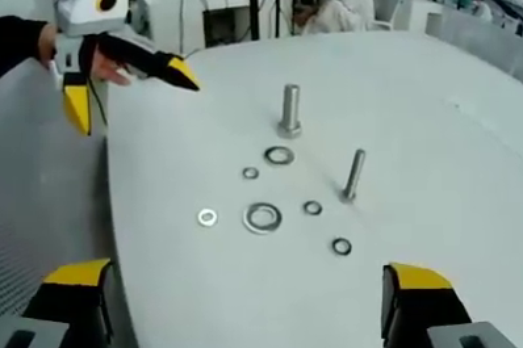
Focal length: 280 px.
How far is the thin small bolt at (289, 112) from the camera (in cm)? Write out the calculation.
Physical size ≈ 6.6 cm
Opposite edges: (289, 84), (289, 137)
Apparent size = 137 − 84 = 53 px
Distance = focal length × physical size ÷ apparent size = 280 × 6.6 ÷ 53 = 34.9 cm
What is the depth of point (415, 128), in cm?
35.9
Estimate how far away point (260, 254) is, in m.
0.219
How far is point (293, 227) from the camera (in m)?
0.240
